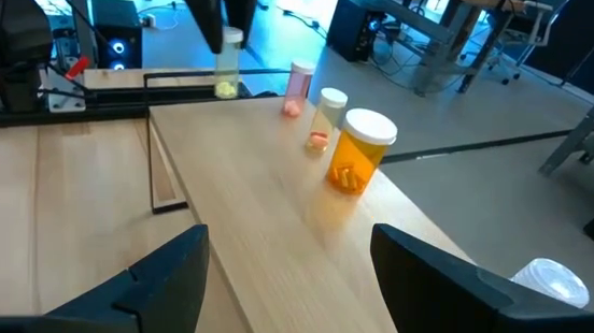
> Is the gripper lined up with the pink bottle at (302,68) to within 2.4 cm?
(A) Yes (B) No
(B) No
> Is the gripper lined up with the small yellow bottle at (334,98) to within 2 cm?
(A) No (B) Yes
(A) No
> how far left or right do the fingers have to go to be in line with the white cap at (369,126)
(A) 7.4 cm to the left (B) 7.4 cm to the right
(B) 7.4 cm to the right
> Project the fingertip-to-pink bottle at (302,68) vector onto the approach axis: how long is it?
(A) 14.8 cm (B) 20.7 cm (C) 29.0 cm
(C) 29.0 cm
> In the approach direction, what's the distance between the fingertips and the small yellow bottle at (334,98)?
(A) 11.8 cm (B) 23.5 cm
(B) 23.5 cm
